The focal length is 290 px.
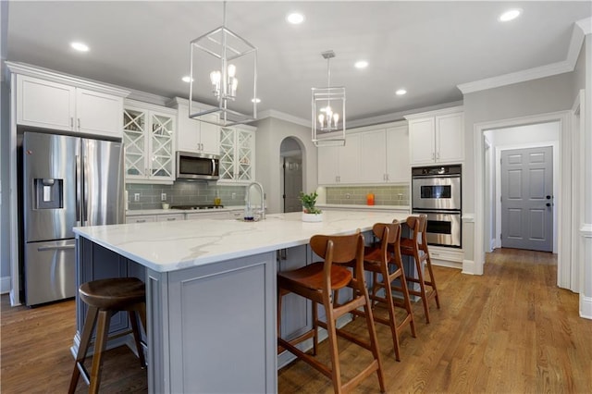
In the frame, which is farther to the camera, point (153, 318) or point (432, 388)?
point (432, 388)

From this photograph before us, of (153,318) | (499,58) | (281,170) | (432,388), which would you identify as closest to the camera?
(153,318)

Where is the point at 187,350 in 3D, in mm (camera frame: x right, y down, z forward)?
(-429, 608, 1152)

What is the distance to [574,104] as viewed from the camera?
3.16 m

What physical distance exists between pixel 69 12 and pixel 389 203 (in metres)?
5.28

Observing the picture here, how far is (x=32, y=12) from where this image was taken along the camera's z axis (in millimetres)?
2395

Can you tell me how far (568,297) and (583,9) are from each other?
2770 mm

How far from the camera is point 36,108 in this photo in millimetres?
3018

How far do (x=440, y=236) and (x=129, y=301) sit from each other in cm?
434

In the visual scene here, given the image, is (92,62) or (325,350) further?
(92,62)

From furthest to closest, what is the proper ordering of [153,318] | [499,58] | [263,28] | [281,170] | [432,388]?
[281,170] → [499,58] → [263,28] → [432,388] → [153,318]

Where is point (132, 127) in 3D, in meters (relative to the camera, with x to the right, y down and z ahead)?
(-2.23, -0.96, 4.00)

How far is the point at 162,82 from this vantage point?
153 inches

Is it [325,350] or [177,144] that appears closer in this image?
[325,350]

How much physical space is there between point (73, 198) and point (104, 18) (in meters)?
1.82

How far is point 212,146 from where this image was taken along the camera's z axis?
4766mm

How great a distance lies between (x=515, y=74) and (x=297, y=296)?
3.85 m

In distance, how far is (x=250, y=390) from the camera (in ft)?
4.52

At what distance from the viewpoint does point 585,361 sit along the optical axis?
197 centimetres

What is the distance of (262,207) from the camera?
104 inches

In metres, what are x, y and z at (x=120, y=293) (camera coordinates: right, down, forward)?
(-0.89, 0.49, 1.48)

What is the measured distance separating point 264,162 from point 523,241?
208 inches

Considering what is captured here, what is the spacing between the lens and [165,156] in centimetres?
430
